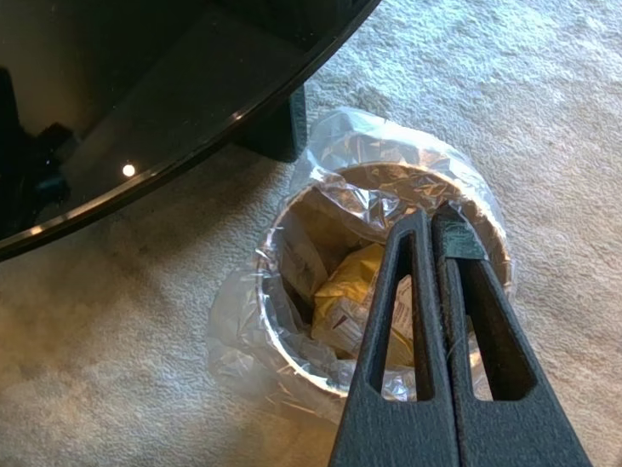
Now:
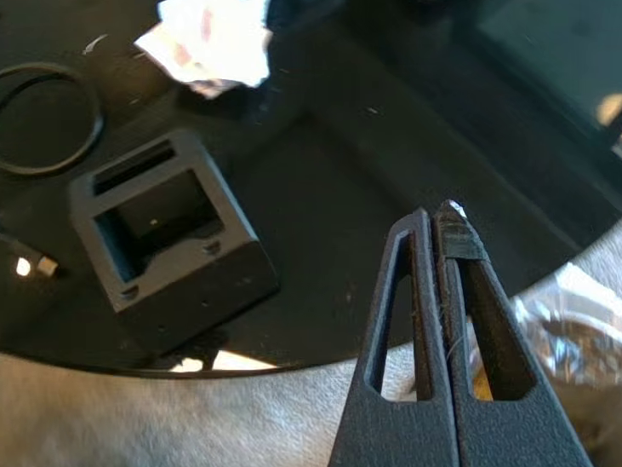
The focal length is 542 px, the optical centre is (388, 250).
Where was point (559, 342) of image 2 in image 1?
[366, 192]
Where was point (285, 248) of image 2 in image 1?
out of view
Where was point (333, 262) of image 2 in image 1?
[26, 130]
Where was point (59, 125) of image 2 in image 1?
out of view
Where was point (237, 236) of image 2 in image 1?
out of view
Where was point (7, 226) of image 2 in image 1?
out of view
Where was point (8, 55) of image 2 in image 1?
out of view
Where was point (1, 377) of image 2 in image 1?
out of view
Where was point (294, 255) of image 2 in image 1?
out of view
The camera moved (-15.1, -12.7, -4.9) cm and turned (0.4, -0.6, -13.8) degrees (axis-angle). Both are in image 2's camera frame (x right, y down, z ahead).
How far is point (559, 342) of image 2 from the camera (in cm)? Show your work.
Same point in image 1: (366, 192)
Lens distortion: small
Corrected for the turn = (366, 192) rotated by (-0.4, 0.6, 13.8) degrees = (386, 193)
Disparity in x = 386 - 559 = -173 px
Pixels from centre = 386 - 388 = -2 px
Depth = (focal length * move right - pixels from centre * move ahead) / disparity = (542 * (-15.1) - (-2) * (-4.9)) / (-173) = (-8184.2 - 9.8) / (-173) = -8194 / (-173) = 47.4 cm
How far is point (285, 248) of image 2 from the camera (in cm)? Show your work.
Same point in image 1: out of view, so can't triangulate
Estimated depth ~ 37.2 cm
